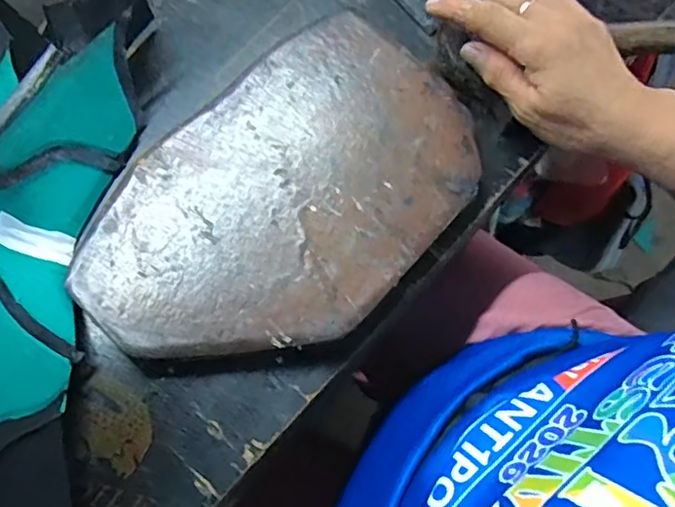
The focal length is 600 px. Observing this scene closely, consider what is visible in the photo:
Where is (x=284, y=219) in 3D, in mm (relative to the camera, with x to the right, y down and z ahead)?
(-33, -21, 376)

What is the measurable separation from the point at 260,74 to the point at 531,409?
0.899 feet

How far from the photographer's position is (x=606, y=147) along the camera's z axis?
38.2 centimetres

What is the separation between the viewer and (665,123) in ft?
1.243

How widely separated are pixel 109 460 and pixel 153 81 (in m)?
0.260

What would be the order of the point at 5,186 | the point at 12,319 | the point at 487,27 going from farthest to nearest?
the point at 487,27 → the point at 5,186 → the point at 12,319

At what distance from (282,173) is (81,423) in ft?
0.645

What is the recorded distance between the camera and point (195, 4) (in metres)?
0.457

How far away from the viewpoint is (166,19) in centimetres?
45.1

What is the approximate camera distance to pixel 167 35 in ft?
1.461

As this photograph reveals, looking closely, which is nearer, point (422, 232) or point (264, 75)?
point (422, 232)

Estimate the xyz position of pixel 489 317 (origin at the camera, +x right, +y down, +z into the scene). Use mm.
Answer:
(112, 47, 447)

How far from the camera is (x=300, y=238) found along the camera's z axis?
1.219ft

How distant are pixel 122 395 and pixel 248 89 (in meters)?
0.215

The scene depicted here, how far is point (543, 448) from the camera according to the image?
0.868ft

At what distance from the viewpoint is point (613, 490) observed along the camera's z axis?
0.213 meters

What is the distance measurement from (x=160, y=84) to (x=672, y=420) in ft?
1.219

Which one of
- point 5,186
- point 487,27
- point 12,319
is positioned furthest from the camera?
point 487,27

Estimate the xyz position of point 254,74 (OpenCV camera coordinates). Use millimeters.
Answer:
(-57, -122, 413)

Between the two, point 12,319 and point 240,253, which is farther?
point 240,253

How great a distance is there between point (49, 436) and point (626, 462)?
0.272 metres

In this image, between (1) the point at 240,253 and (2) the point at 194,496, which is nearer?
(2) the point at 194,496

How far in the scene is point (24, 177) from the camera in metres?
0.359
